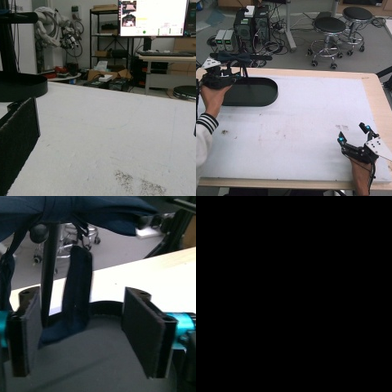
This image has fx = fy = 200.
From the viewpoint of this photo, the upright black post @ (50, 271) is 0.166 m away.
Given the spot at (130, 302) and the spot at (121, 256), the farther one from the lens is the spot at (121, 256).
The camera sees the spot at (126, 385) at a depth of 0.232 m.
